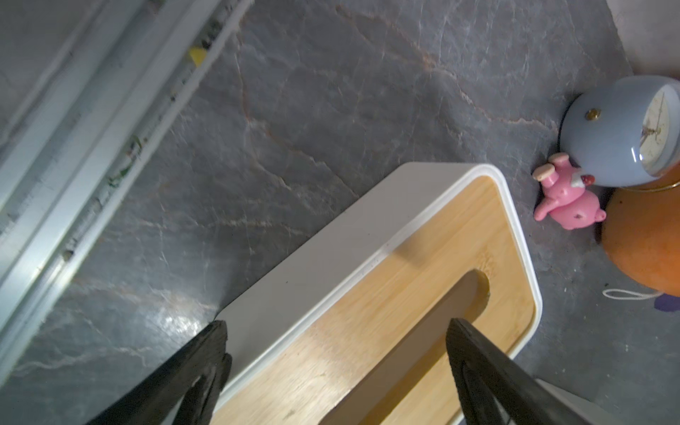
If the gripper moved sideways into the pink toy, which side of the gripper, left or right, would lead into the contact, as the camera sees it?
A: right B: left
A
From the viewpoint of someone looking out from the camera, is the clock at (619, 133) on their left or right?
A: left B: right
B
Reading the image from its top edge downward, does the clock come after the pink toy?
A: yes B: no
B
